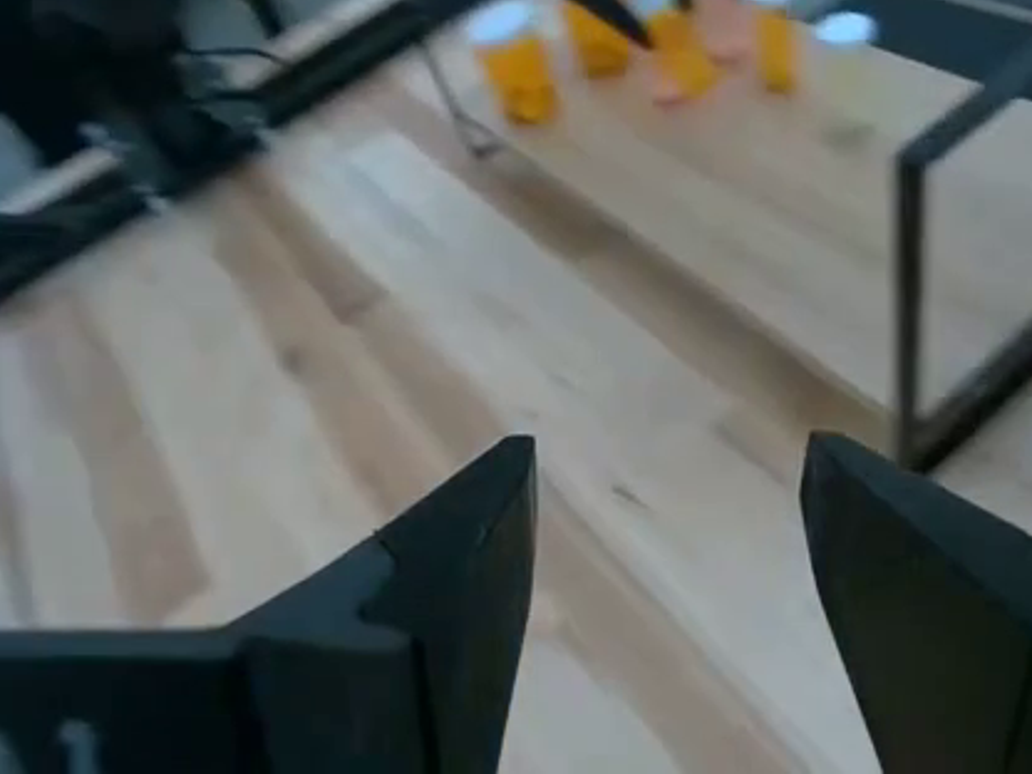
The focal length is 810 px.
Against the bottle at (x=502, y=28), is the white cap at (x=849, y=31) positioned right or left in this shot?
[A] left [B] right
B
Does the bottle at (x=502, y=28) come in narrower than 7 centimeters?
[A] No [B] Yes
B
